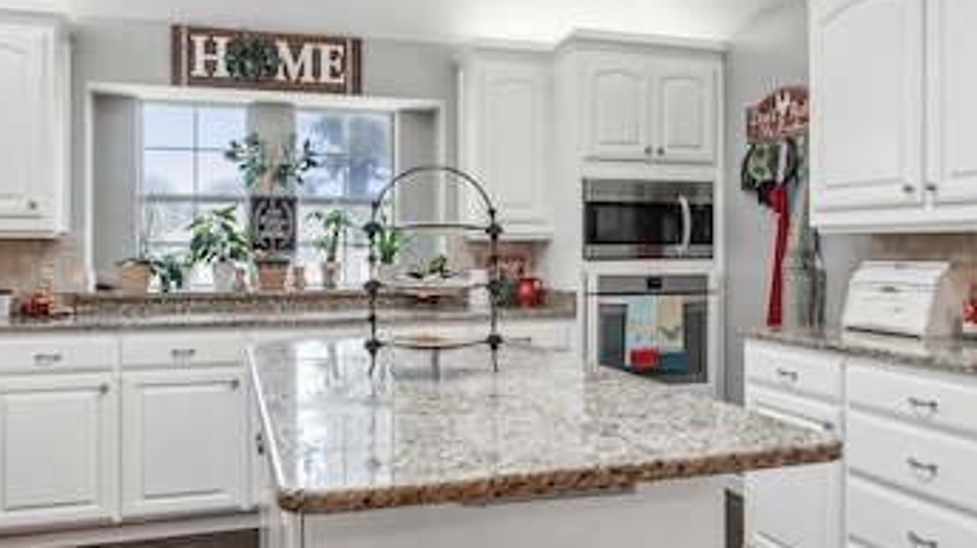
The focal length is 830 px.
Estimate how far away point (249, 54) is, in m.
4.199
